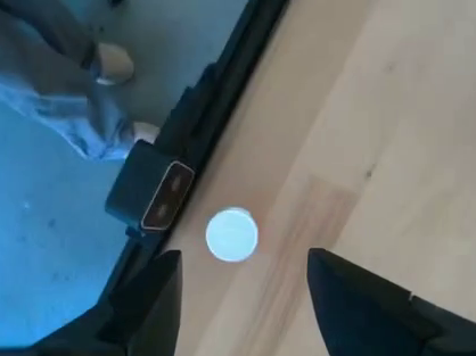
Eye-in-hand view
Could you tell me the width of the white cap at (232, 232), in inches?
1.0 inches.
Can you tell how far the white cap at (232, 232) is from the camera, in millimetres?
189 millimetres.
